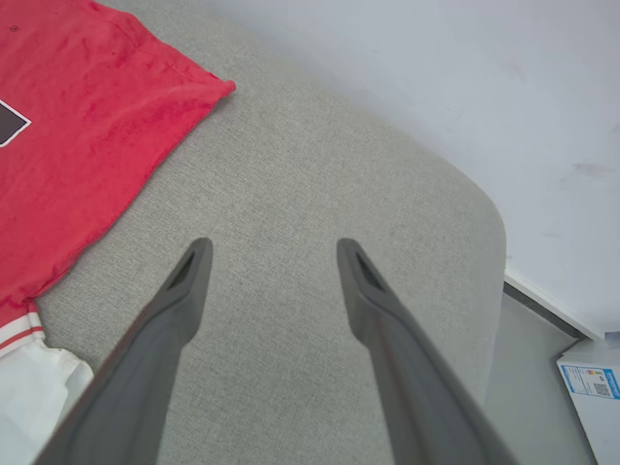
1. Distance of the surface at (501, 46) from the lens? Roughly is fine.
About 17 in.
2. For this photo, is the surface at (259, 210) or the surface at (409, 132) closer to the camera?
The surface at (259, 210).
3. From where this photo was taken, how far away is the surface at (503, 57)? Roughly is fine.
About 17 in.
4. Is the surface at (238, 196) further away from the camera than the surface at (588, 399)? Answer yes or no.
No.
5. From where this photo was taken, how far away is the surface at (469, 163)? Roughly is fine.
About 23 in.
